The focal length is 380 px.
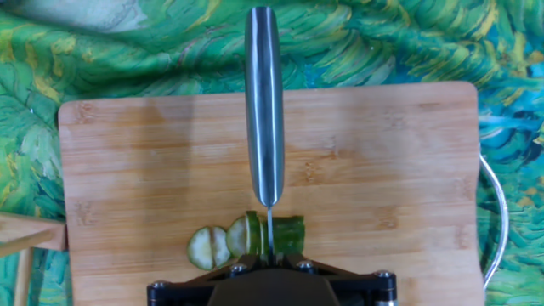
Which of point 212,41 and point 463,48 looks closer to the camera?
point 212,41

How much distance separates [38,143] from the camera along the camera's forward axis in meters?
0.318

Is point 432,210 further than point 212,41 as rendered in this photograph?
Yes

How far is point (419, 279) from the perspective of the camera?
31.5 centimetres

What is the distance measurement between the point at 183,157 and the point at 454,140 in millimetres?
219

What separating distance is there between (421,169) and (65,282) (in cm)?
30.7

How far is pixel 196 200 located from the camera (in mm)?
309

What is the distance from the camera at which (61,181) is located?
32.0 cm

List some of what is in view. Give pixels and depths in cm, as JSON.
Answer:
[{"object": "cucumber", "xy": [285, 234], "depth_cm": 29.8}, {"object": "cutting board", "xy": [382, 170], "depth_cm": 31.1}]

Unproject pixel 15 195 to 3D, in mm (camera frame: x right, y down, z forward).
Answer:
(-216, 31, 319)

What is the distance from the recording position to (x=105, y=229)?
0.307 meters

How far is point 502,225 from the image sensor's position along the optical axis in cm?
33.1

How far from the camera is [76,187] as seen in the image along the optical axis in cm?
30.5

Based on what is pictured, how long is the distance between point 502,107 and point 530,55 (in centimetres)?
4.9

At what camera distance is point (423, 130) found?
31.1 cm

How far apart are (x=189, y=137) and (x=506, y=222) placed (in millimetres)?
276

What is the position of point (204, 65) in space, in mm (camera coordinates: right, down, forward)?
(-56, -74, 305)
